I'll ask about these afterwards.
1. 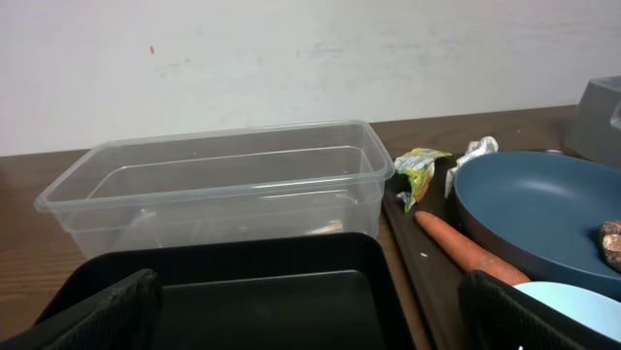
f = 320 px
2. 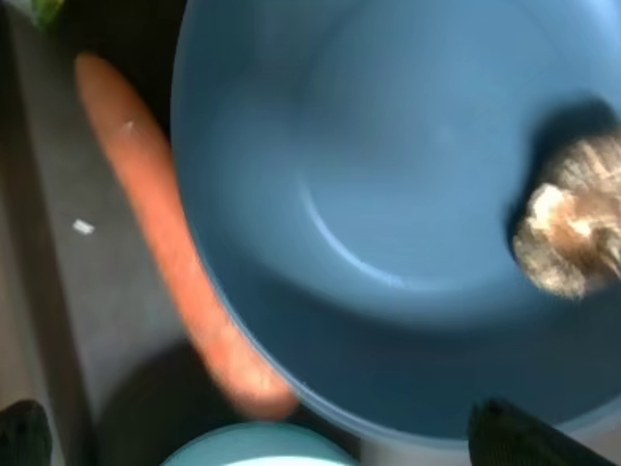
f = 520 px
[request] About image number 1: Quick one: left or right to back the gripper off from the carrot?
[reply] left
